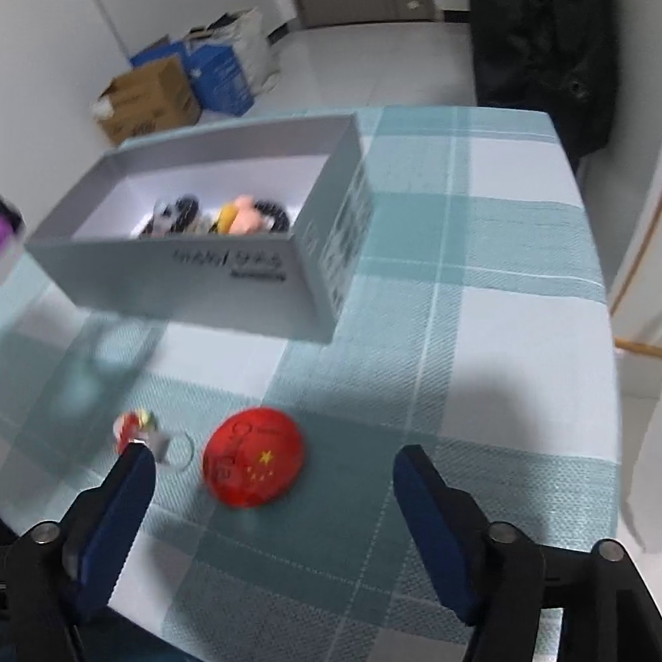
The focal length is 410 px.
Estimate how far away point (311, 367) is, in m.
0.17
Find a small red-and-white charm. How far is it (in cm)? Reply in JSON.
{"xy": [134, 425], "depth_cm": 17.4}
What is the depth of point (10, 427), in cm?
20.8
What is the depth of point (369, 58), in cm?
141.7
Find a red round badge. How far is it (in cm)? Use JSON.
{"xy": [256, 455], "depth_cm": 14.9}
